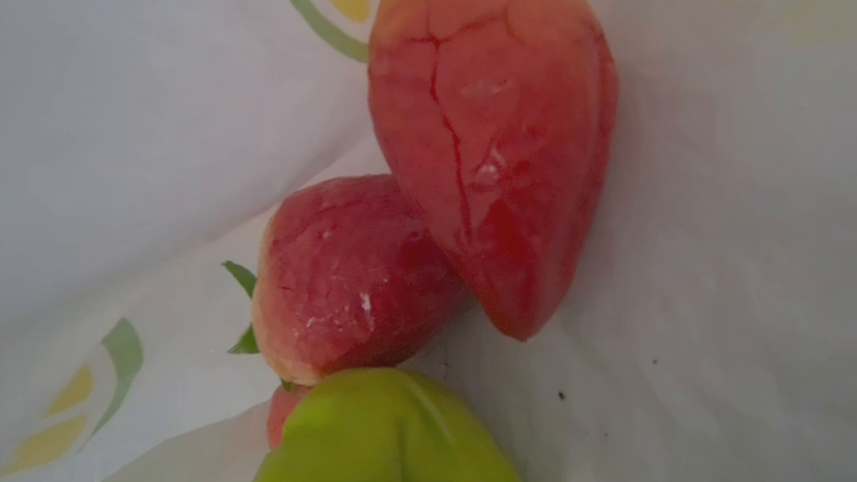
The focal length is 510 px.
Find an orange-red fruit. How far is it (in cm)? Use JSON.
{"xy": [357, 292], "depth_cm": 10.9}
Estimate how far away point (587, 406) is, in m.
0.116
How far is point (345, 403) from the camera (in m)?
0.107
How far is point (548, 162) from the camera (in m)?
0.087
